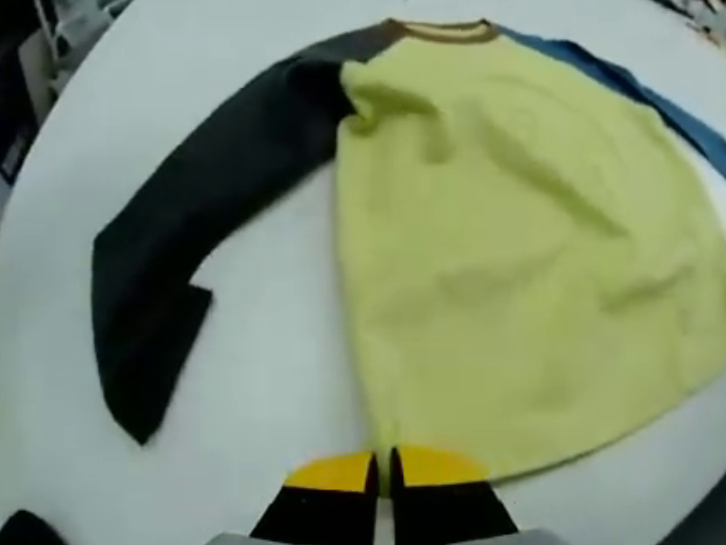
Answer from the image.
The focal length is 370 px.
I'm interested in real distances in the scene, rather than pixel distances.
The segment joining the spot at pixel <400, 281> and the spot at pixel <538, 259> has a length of 8.1 cm.
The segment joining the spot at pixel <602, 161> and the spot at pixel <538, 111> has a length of 6.7 cm.
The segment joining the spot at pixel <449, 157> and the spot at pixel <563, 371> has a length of 14.2 cm.
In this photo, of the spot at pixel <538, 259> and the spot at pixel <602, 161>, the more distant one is the spot at pixel <602, 161>.
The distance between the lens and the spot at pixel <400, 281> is 16.2 cm.
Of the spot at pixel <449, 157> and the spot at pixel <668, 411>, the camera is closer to the spot at pixel <668, 411>.
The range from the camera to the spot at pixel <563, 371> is 14.9 cm.
